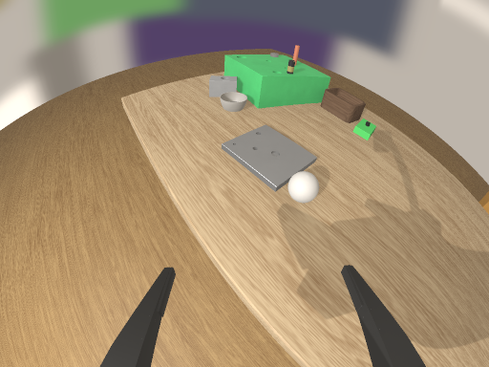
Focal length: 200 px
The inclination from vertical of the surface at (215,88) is 0 degrees.
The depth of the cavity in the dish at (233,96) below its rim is 20 mm.
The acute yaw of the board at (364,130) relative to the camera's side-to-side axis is 46 degrees.
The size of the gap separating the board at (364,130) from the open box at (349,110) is 13 mm.
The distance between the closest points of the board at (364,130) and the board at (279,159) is 175 mm.
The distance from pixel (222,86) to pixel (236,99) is 50 mm.
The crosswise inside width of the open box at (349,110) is 67 mm.
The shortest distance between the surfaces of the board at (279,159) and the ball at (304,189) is 9 mm.
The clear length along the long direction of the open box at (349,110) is 83 mm.
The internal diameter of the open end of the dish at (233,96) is 55 mm.
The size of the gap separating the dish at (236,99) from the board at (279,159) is 75 mm.
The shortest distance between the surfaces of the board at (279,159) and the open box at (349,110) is 199 mm.
